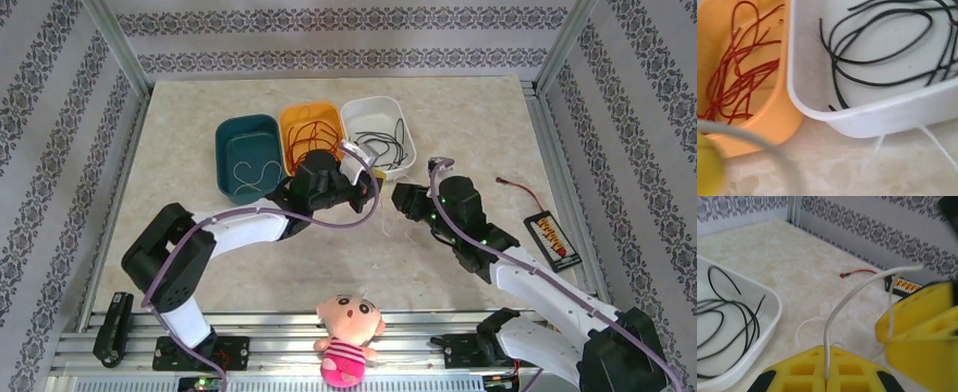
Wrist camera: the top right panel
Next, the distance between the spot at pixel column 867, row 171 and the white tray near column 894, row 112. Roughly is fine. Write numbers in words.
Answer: Seven centimetres.
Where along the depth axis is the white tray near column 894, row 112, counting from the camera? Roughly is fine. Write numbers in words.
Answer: Twenty-three centimetres.
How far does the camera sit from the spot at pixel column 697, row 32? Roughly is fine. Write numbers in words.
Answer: Forty-three centimetres.
